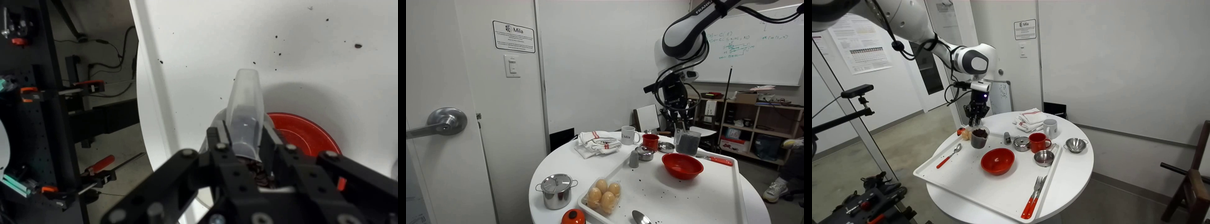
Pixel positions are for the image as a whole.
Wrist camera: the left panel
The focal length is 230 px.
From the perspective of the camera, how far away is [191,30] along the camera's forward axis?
398mm

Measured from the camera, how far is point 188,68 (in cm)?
41.4

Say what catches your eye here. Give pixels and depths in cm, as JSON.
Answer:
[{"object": "bowl", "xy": [306, 133], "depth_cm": 33.1}]

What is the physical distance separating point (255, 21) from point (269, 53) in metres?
0.054

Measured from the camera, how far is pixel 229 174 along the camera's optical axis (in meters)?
0.099

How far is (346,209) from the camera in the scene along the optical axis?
3.05 inches

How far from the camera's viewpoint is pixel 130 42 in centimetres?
132.9

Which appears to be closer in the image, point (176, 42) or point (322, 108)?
point (322, 108)

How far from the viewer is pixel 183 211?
11.4 centimetres

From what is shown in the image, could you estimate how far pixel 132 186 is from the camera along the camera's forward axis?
1.573 metres

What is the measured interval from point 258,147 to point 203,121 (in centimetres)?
25.5

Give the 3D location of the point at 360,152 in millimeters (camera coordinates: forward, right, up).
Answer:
(328, 232, -58)

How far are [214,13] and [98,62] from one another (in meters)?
1.270

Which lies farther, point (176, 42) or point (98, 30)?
point (98, 30)

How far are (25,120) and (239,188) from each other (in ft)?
1.717

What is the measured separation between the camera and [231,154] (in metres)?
0.122

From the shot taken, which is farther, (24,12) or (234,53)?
(24,12)

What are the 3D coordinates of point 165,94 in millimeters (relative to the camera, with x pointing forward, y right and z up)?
(439, -65, 34)
